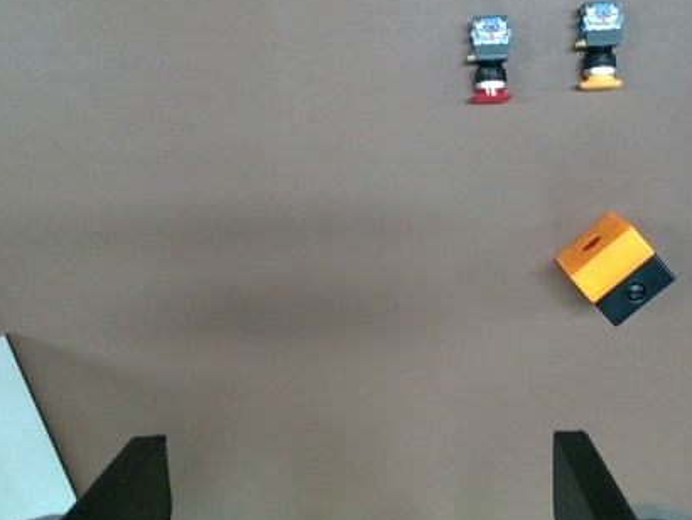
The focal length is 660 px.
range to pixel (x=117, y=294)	28 inches.
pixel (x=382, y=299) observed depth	27 inches.
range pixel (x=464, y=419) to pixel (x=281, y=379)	8 inches.
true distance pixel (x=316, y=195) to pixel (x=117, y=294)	9 inches.
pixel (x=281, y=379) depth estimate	28 inches.
